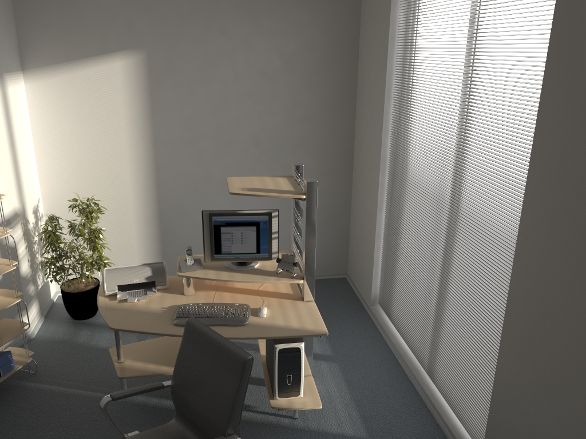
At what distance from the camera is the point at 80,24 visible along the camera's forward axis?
14.2ft

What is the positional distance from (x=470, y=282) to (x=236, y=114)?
2.74 metres

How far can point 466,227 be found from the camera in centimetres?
306

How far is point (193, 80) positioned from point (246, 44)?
581 millimetres

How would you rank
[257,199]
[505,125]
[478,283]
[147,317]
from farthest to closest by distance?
[257,199] > [147,317] > [478,283] > [505,125]

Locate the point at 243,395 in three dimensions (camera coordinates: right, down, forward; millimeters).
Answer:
(-222, 789, 2275)

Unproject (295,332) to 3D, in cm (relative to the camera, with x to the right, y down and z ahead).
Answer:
(1, 68, 305)

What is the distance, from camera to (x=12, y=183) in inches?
159

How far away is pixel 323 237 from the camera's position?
535 centimetres

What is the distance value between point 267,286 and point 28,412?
1.81 metres

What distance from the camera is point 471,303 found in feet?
10.00

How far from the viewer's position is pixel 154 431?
8.39 ft

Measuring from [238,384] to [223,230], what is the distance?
1380 mm

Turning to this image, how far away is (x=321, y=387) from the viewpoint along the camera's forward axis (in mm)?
3707

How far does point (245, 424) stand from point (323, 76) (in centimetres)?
315

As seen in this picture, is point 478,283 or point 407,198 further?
point 407,198

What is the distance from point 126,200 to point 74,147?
670 millimetres

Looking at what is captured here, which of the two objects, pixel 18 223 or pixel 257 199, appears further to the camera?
pixel 257 199

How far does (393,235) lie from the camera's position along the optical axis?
14.0 feet

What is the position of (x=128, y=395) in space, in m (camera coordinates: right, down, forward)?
(-0.79, 0.84, 2.43)

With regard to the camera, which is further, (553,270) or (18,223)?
(18,223)

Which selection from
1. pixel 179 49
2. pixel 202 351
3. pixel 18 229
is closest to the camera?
pixel 202 351

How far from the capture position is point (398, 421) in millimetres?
3379
